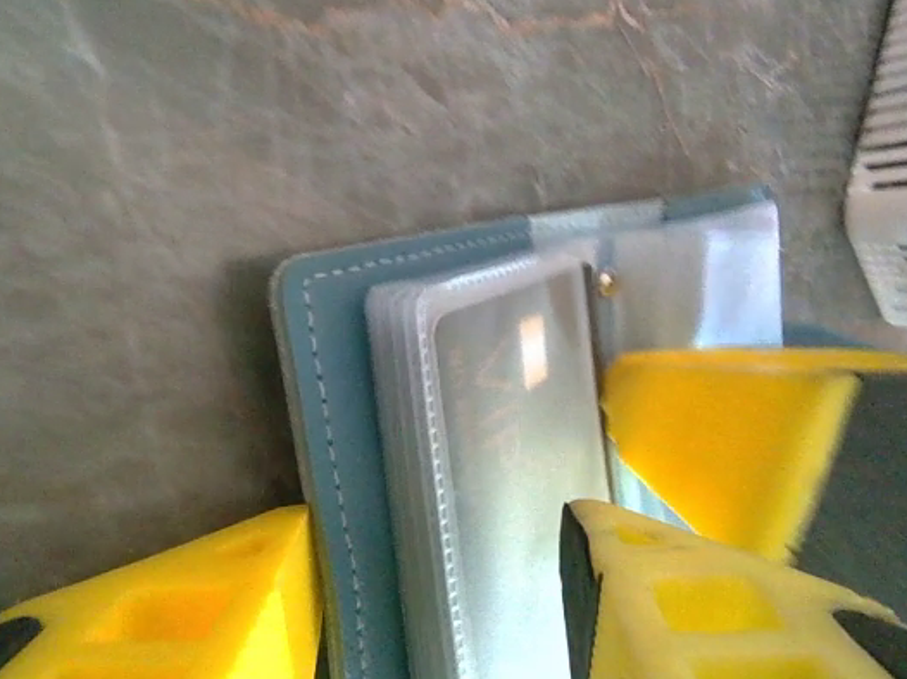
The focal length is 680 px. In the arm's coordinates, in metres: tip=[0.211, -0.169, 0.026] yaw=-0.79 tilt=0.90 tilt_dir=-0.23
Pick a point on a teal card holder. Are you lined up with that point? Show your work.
Teal card holder: at (307, 390)
Going straight down, the gripper lands at: (453, 538)
Offset right in the image ≈ -0.018 m
Offset up in the image ≈ 0.022 m
Image right, in the arm's axes = (cos(yaw), sin(yaw)) = (cos(-0.79), sin(-0.79)) = (0.704, -0.710)
Image up, in the arm's axes = (-sin(yaw), cos(yaw)) = (0.710, 0.704)
Move = offset right · image right + offset up · image up = -0.018 · (0.704, -0.710) + 0.022 · (0.710, 0.704) = (0.003, 0.028) m
Target = tip + move = (0.211, -0.169) + (0.003, 0.028) = (0.214, -0.141) m
Length of the move = √(0.003² + 0.028²) = 0.028 m
Lined up (within 0.02 m)? 0.028 ≥ 0.02, so no
